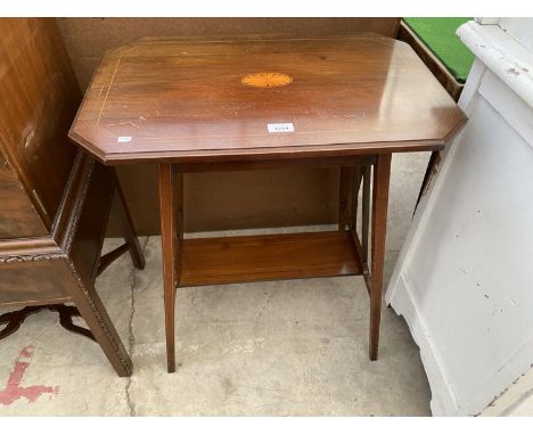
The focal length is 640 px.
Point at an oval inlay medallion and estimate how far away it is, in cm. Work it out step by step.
Location: (267, 80)
Edge pixels: (240, 80), (292, 80)
Size in pixels = 292 - 240 = 52 px
Actual size ≈ 10.6 cm
Distance from the camera = focal length × actual size / size in pixels = 640 × 10.6 / 52 = 130.5 cm
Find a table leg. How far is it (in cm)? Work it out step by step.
Location: (378, 245)
Edge pixels: (374, 359), (383, 154)
Size in pixels = √((383 - 374)² + (359 - 154)²) = 205 px
Actual size ≈ 43.6 cm
Distance from the camera = focal length × actual size / size in pixels = 640 × 43.6 / 205 = 136.1 cm
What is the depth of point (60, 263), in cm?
127.3
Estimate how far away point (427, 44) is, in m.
1.539
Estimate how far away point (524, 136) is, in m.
1.174
